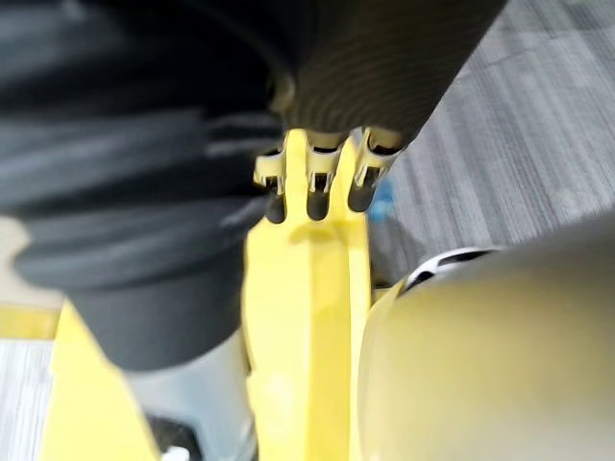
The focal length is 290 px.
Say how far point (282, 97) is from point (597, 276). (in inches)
4 in.
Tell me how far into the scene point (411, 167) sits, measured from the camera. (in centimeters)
63 cm.
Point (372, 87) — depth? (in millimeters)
74 mm.
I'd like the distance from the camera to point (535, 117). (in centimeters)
55 cm.
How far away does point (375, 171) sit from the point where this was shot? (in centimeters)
14 cm.
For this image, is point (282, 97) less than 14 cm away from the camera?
Yes.
